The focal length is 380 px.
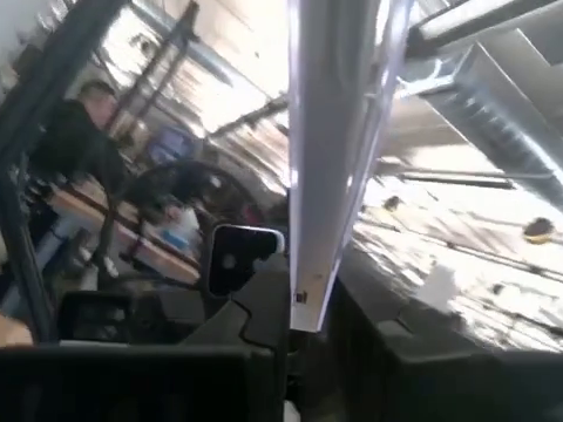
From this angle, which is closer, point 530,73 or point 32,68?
point 32,68

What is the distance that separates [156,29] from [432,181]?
2.900 meters

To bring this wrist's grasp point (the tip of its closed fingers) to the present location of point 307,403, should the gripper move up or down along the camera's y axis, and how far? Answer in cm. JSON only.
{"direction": "down", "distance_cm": 7.9}

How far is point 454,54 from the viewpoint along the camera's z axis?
96.72 inches

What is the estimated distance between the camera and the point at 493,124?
2608 millimetres

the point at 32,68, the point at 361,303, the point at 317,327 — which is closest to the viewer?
the point at 361,303

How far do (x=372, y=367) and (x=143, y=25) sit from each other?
3.635 m

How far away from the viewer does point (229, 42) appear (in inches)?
133.23

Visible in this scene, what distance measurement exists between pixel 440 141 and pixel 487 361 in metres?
3.756

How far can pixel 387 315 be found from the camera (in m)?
0.068

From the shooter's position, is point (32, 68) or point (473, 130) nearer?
point (32, 68)

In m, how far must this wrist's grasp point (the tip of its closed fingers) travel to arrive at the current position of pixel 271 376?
0.049

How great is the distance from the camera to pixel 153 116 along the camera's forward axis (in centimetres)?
327.8

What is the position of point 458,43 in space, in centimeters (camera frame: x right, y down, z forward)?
(80.1, -76.0, 175.1)

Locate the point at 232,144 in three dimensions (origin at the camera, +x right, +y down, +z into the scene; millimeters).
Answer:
(-467, -628, 3604)

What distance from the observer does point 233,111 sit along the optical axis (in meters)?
3.535

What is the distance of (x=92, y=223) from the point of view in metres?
1.798

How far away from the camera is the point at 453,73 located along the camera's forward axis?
7.996 ft

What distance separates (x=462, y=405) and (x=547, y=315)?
404.6 centimetres

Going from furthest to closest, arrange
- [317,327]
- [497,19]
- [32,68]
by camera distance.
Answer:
[497,19] → [32,68] → [317,327]

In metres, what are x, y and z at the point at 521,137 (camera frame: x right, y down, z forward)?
(1.586, -0.486, 2.565)

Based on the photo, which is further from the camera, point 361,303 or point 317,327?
point 317,327

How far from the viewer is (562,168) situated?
2.475 m

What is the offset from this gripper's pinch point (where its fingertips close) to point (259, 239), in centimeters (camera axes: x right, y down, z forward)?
(-2.0, -0.1, 12.4)

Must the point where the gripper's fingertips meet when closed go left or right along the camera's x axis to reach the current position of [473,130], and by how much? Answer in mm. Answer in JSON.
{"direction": "right", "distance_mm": 1358}

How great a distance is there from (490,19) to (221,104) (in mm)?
2400

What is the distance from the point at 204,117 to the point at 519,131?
2460 millimetres
